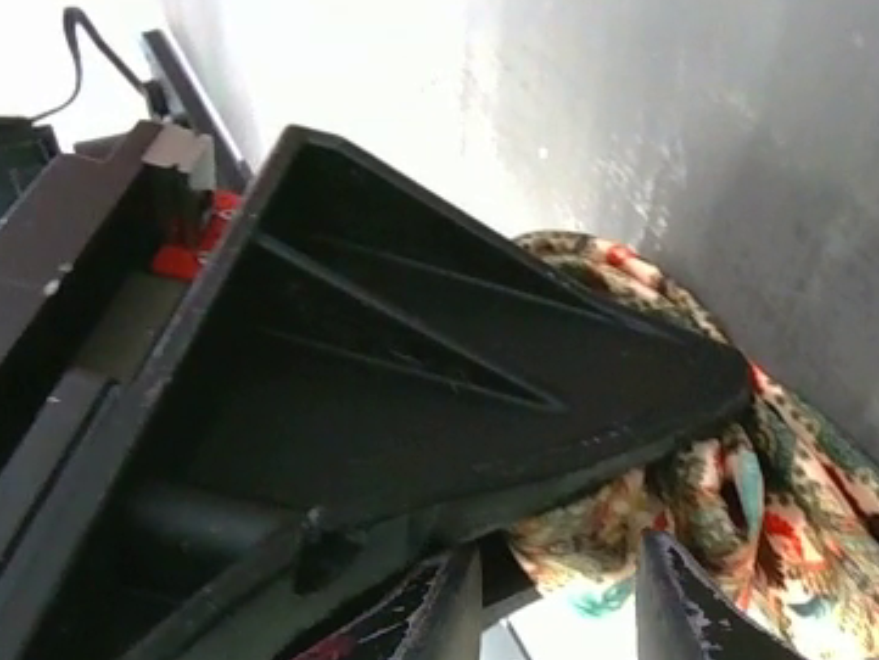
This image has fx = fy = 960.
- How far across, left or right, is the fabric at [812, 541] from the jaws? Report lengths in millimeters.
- Right 39mm
